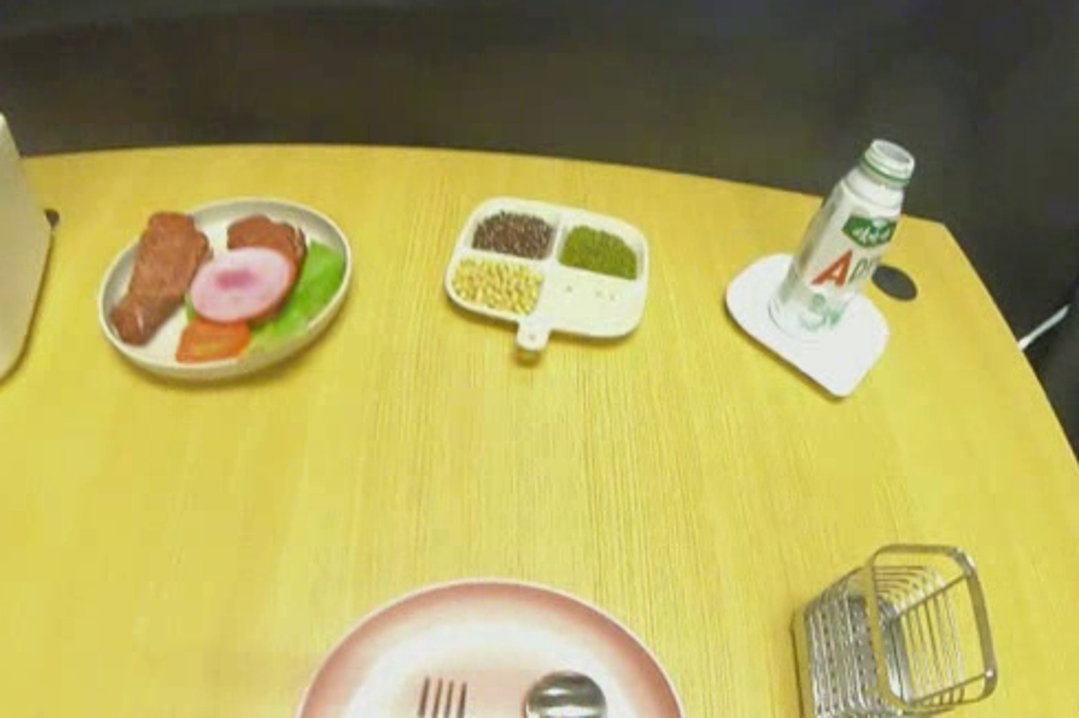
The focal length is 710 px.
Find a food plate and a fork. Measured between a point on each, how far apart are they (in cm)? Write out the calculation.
Food plate: pixel (582, 305), depth ≈ 53.2 cm
Fork: pixel (445, 694), depth ≈ 34.7 cm
Offset across the image ≈ 28.1 cm
Depth offset = 53.2 − 34.7 = 18.5 cm
Distance = √(offset across the image² + depth offset²) = √(28.1² + 18.5²) = 33.6 cm
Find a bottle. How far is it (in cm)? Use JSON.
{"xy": [846, 238], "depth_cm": 48.4}
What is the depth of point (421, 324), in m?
0.52
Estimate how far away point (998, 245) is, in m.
0.80
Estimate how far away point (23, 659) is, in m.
0.31
